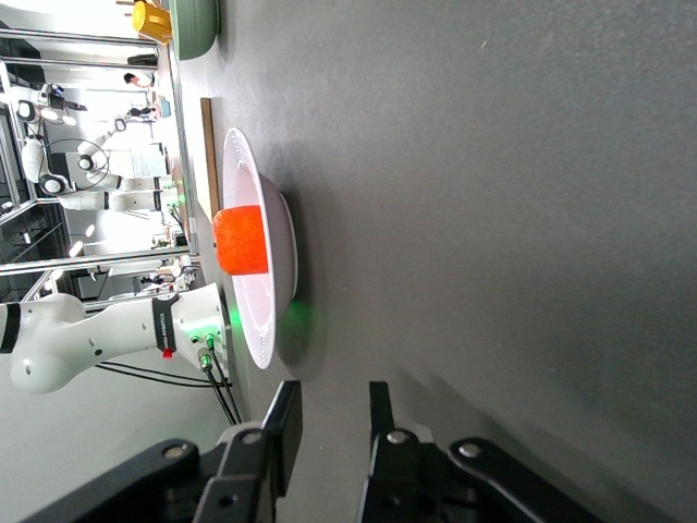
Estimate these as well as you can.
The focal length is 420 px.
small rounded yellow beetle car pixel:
not in view
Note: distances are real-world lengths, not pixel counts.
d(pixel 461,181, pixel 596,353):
7.1cm
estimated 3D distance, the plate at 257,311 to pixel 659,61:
39.5cm
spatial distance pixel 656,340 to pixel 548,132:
5.9cm
